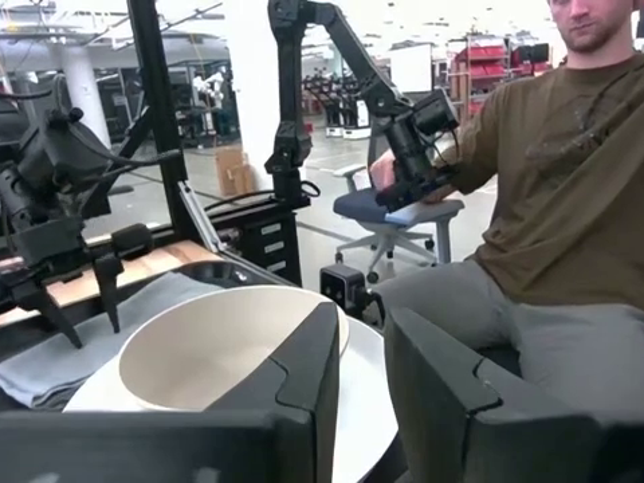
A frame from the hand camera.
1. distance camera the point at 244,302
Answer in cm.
39.8 centimetres
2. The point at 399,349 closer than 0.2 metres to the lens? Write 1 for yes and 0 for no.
1
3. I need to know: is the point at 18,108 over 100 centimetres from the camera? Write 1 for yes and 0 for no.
0
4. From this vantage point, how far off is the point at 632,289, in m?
0.598 metres
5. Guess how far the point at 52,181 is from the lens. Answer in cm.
43.7 centimetres
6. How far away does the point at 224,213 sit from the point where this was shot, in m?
0.832 metres
